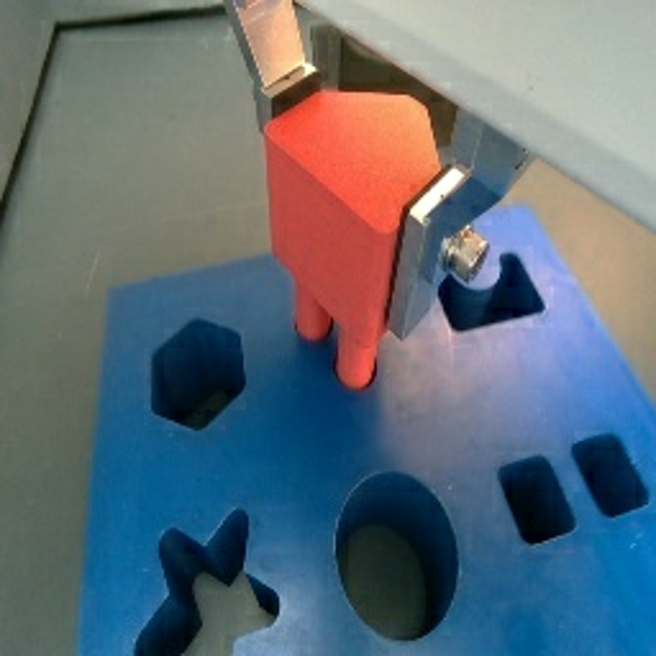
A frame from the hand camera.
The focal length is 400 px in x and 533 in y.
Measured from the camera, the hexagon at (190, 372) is 202 millimeters away.
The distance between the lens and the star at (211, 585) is 162 millimeters.
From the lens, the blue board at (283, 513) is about 148 millimeters away.
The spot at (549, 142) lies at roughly 65 millimeters from the camera.
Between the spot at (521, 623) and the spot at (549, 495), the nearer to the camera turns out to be the spot at (521, 623).
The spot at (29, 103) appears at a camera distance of 345 millimeters.
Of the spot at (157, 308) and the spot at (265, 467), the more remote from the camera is the spot at (157, 308).
